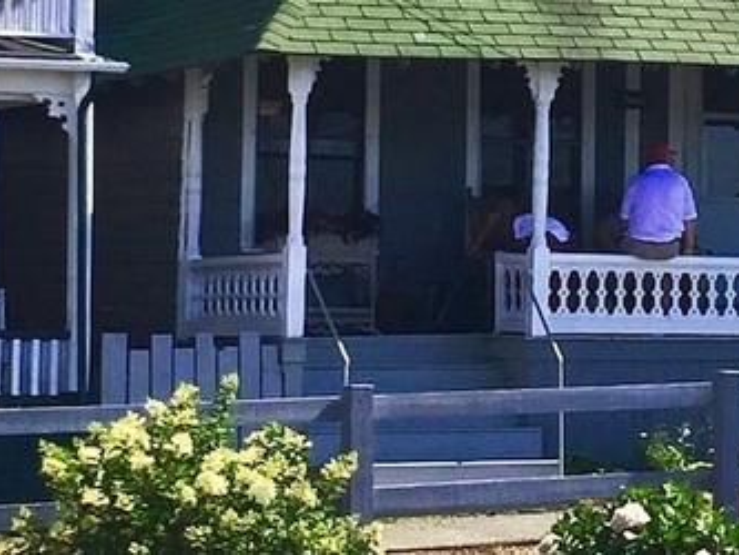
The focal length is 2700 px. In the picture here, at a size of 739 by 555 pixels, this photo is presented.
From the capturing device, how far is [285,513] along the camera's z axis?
36.3 feet

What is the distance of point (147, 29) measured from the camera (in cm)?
2154

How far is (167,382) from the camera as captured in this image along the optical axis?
17.9 metres

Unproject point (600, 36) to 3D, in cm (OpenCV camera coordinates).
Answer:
(168, -176, 1964)

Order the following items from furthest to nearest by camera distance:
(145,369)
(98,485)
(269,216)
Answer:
(269,216), (145,369), (98,485)

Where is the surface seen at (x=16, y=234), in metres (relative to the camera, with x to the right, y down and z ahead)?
(-3.00, -0.37, 23.15)

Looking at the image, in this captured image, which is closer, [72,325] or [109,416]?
[109,416]

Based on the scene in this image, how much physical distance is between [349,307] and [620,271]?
2484 mm

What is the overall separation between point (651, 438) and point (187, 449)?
28.2 ft

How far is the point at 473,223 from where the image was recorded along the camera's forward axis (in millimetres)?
21392

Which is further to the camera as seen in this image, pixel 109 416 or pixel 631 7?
pixel 631 7

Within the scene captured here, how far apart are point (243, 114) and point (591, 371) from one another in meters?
3.50

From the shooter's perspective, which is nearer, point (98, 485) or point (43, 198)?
point (98, 485)

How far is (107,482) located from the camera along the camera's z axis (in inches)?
434

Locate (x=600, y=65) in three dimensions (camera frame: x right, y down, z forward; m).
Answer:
(1.85, -1.70, 21.62)

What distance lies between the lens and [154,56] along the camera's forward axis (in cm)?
2066

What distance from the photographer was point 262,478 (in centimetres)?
1096

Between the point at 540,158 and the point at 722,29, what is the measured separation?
1.84 metres

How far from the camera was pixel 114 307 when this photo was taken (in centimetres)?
2220

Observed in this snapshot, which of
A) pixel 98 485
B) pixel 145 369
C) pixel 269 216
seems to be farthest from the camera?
pixel 269 216

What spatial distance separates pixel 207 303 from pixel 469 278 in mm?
2111

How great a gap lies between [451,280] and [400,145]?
115 cm

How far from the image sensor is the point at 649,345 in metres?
19.7
